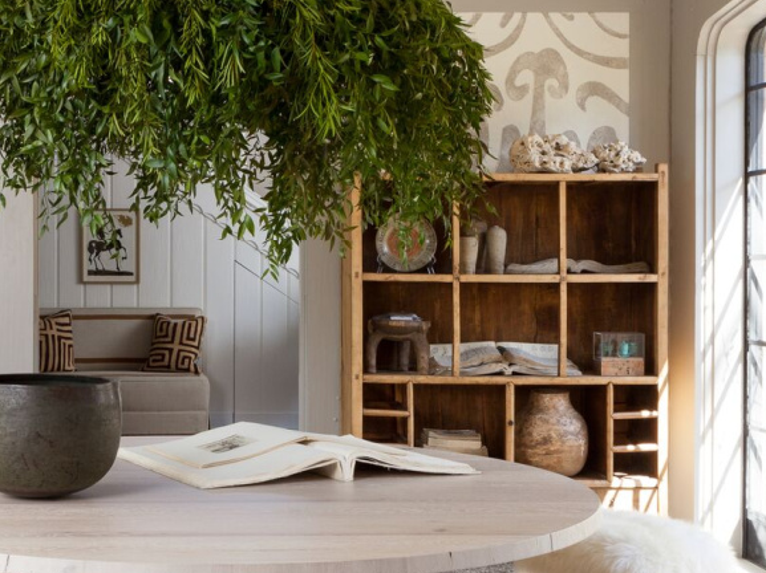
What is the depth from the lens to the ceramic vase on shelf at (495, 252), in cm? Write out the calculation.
Opposite edges: (496, 224), (495, 274)
True size across the line of sight ≈ 18.1 cm
Apparent size = sqrt((496 - 495)^2 + (274 - 224)^2) = 50 px
Focal length ≈ 1280 px
Depth = focal length * true size / apparent size = 1280 * 18.1 / 50 = 463.4 cm
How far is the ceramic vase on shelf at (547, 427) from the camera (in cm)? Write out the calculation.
Opposite edges: (551, 389), (552, 472)
True size across the line of sight ≈ 29.9 cm
Apparent size = sqrt((552 - 551)^2 + (472 - 389)^2) = 83 px
Depth = focal length * true size / apparent size = 1280 * 29.9 / 83 = 461.1 cm
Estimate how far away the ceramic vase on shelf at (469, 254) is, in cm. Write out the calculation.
Opposite edges: (469, 234), (469, 274)
True size across the line of sight ≈ 14.6 cm
Apparent size = 274 - 234 = 40 px
Depth = focal length * true size / apparent size = 1280 * 14.6 / 40 = 467.2 cm
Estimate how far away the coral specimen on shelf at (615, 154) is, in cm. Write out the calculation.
Opposite edges: (593, 157), (645, 157)
True size across the line of sight ≈ 19.0 cm
Apparent size = 645 - 593 = 52 px
Depth = focal length * true size / apparent size = 1280 * 19.0 / 52 = 467.7 cm
